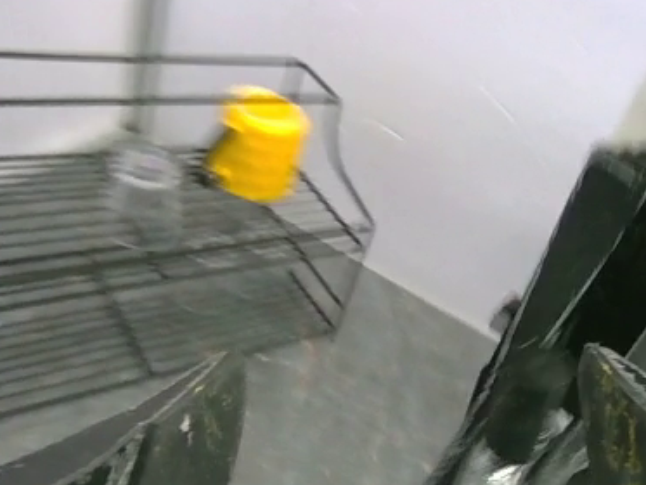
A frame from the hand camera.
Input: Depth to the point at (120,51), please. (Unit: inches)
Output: 38.3 inches.
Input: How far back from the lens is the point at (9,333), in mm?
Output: Somewhere near 689 millimetres.
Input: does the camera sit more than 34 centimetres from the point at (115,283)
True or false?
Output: True.
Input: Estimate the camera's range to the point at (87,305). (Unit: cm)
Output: It's roughly 74.0 centimetres from the lens.
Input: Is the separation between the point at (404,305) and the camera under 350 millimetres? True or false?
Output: False.
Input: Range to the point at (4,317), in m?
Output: Approximately 0.701 metres.
